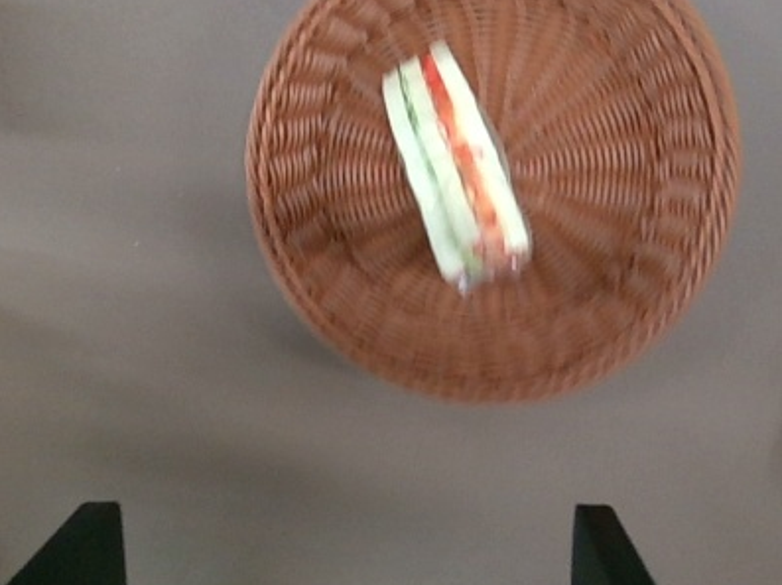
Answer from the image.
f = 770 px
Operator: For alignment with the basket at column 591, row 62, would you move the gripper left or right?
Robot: right
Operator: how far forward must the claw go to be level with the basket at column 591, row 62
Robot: about 0.34 m
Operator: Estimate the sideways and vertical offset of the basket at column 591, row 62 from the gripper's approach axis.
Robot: right 0.13 m and up 0.13 m
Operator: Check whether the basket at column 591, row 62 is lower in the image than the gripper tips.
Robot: no
